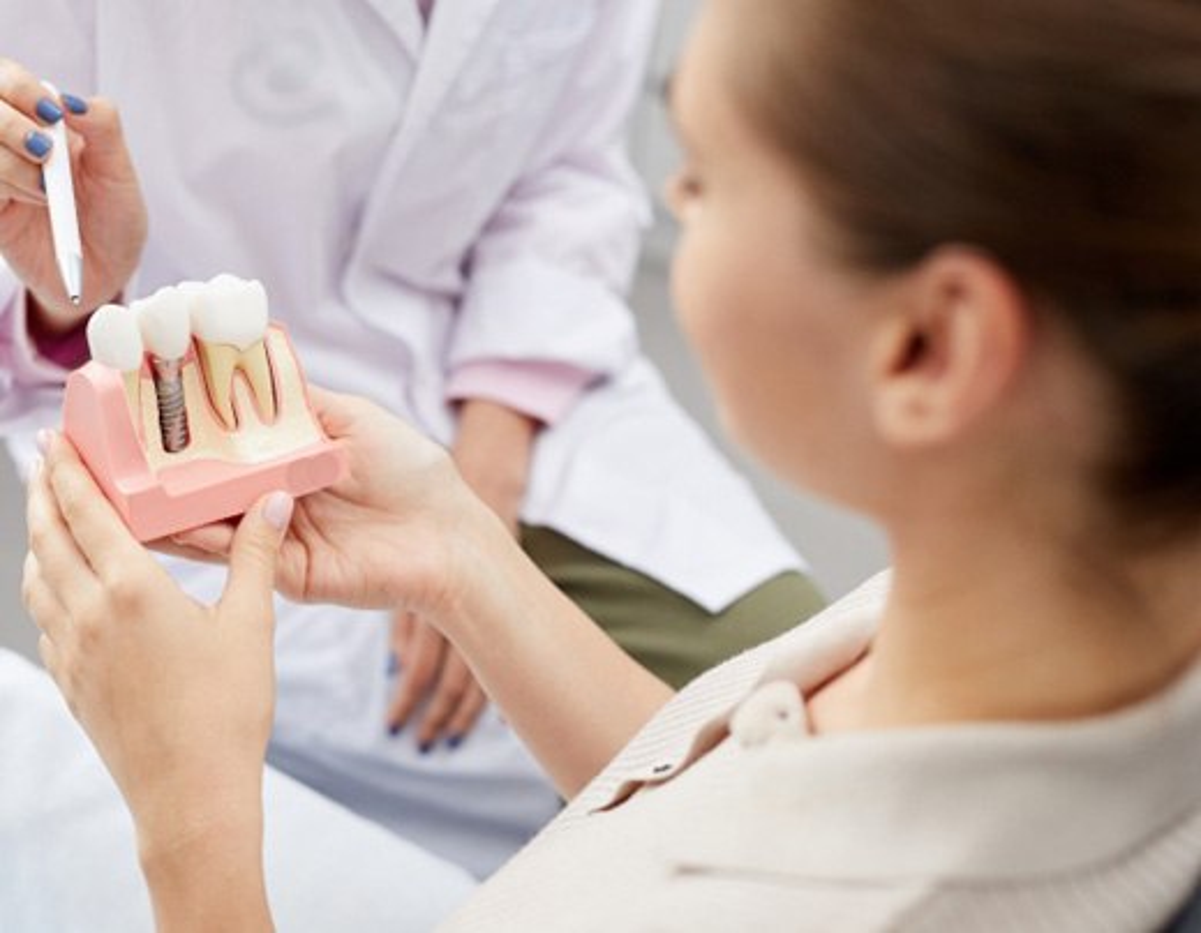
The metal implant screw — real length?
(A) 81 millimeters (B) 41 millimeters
B
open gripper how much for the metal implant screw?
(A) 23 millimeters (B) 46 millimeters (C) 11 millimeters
C
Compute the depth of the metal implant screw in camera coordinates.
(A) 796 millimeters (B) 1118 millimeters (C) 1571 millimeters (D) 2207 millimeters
B
